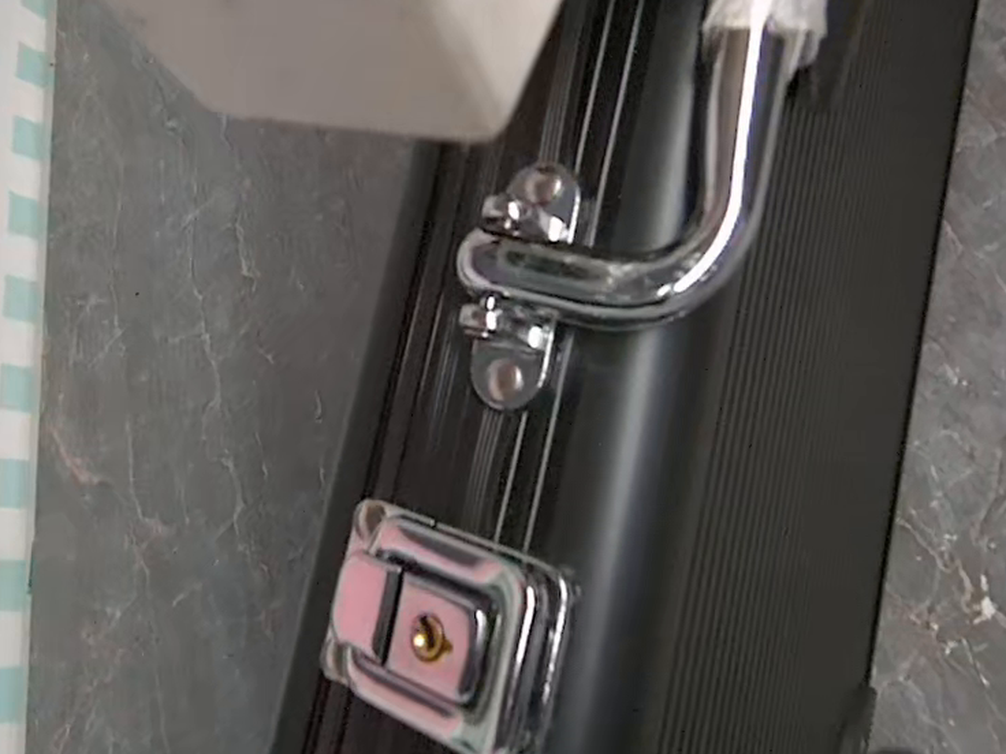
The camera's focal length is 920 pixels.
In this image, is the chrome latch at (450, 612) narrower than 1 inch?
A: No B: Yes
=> A: No
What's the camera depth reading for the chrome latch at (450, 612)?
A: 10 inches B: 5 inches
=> B: 5 inches
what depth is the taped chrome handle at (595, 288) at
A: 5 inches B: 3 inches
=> A: 5 inches
